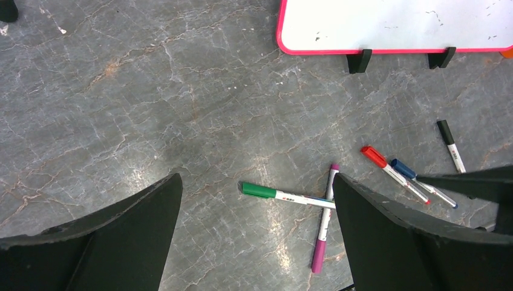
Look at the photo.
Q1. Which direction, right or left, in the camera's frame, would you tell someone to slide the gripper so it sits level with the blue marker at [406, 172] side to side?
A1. right

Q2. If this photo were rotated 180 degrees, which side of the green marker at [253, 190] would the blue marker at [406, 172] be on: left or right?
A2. left

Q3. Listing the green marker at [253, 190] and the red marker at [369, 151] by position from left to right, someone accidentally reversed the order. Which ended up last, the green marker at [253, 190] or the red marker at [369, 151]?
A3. the green marker

